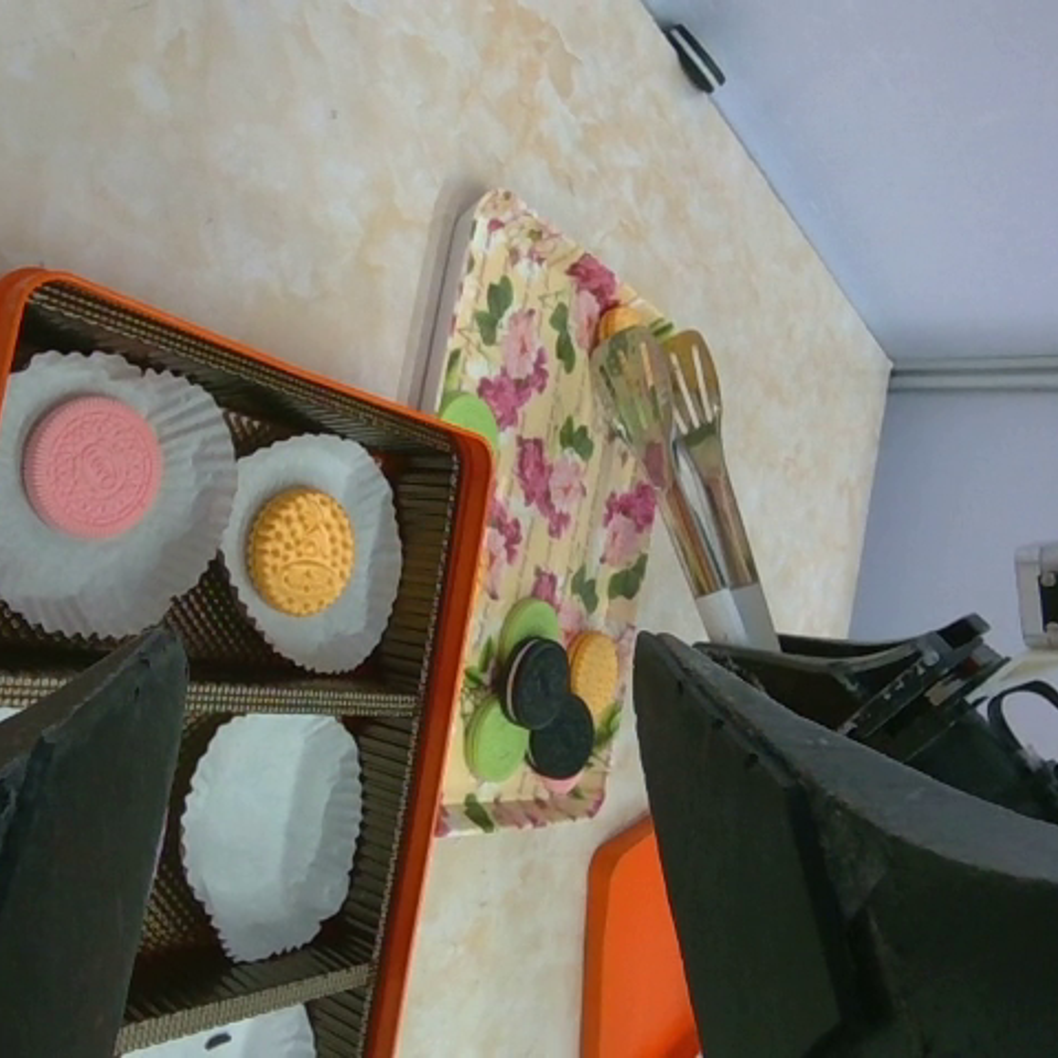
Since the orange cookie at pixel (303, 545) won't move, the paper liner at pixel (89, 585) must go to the right in the image to meet it.
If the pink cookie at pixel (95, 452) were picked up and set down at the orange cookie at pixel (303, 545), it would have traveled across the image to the right.
